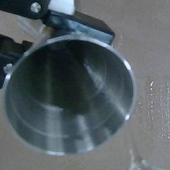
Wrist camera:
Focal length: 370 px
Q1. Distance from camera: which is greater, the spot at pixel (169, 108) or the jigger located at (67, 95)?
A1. spot at pixel (169, 108)

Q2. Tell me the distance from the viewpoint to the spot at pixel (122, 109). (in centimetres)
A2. 19.2

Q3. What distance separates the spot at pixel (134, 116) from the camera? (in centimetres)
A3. 41.2

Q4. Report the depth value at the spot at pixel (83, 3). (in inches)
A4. 14.9

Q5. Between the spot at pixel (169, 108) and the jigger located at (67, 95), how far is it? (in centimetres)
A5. 22.2

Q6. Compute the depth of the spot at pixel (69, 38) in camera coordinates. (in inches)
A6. 6.6

